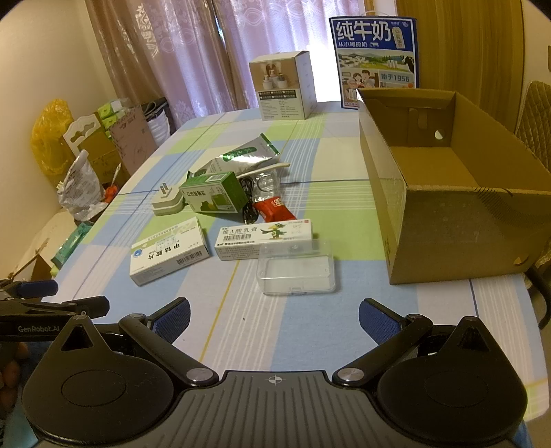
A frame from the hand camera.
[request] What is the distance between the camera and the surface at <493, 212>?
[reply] ~168mm
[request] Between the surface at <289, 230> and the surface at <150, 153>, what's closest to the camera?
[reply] the surface at <289, 230>
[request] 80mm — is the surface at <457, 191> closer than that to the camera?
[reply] no
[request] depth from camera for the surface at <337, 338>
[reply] ~234mm
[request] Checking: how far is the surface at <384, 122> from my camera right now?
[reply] ~426mm
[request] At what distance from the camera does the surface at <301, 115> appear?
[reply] ~620mm
